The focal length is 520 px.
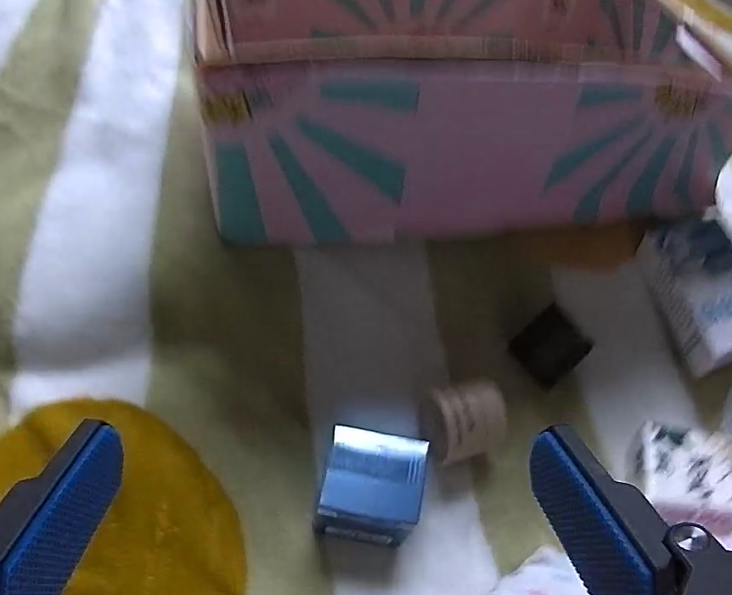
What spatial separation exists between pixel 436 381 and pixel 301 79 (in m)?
0.147

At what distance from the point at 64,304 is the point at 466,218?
203mm

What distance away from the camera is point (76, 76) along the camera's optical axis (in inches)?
11.64

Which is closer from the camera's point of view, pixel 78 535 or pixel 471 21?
pixel 78 535

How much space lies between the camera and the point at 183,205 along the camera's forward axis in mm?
257

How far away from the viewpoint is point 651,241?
271mm

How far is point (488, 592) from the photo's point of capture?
0.187 meters

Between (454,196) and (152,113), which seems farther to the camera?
(152,113)

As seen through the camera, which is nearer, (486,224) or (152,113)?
(486,224)

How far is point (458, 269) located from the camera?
272mm

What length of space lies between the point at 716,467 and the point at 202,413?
24.4 cm

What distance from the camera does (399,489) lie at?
0.182 metres

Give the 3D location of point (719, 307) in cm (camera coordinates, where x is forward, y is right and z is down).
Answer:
(24.2, 19.6, 0.7)

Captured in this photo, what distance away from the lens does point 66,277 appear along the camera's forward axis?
0.227 meters

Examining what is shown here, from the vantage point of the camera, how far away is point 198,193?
0.262 metres

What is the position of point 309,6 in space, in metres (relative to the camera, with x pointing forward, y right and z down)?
(0.309, -0.035, -0.193)

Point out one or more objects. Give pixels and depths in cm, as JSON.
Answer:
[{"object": "black cube", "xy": [550, 345], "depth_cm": 24.0}, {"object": "shiny blue box", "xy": [370, 486], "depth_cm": 18.1}, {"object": "tan roll", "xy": [466, 418], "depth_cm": 21.0}]

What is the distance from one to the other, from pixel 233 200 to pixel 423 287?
0.103 metres
